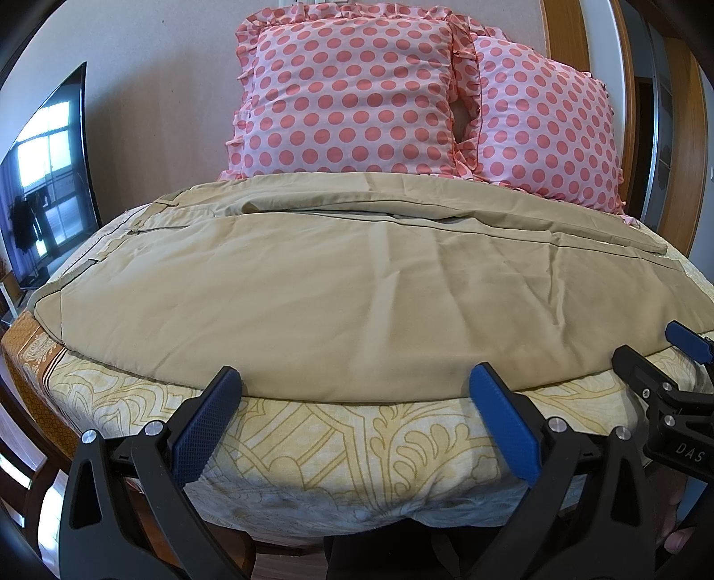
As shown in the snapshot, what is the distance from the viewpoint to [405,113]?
16.20 inches

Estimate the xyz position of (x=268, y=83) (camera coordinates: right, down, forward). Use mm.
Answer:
(-171, -402, 404)

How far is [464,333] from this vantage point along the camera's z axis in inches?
5.27

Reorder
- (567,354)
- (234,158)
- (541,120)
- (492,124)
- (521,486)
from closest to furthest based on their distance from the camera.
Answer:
(521,486) → (567,354) → (541,120) → (492,124) → (234,158)

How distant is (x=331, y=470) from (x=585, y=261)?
11.53 inches

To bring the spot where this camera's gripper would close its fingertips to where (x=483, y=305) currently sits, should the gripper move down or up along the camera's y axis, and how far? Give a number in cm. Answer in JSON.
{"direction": "up", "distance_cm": 2.5}

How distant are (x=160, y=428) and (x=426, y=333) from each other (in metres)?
0.124

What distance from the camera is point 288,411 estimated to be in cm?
10.3

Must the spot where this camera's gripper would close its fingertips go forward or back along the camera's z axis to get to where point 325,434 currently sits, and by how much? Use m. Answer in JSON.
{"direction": "back", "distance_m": 0.036}

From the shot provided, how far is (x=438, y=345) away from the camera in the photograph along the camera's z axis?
12.8cm

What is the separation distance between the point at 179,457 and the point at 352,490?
0.059 m

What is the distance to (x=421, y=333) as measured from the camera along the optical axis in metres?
0.137

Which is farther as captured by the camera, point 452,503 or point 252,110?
point 252,110

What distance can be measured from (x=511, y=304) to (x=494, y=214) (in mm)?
161

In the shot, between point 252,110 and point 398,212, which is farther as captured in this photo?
point 252,110

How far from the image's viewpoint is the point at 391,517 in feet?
0.274

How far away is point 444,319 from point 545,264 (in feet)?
0.437

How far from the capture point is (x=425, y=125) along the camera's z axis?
42.2 centimetres

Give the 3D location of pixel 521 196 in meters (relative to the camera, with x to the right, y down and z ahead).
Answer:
(0.236, -0.134, 0.324)

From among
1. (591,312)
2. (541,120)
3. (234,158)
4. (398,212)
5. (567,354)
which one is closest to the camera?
(567,354)

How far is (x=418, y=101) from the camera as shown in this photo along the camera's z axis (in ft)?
1.337

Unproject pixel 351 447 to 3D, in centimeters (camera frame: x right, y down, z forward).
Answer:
(-0.2, 5.8, 9.0)

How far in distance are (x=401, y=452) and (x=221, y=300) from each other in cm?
13.7

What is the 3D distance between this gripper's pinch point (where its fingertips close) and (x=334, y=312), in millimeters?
35

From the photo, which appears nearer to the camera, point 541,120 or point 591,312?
point 591,312

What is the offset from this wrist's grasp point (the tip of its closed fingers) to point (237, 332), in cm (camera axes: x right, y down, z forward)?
(-6.3, -1.2, 0.6)

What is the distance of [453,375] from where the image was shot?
0.374ft
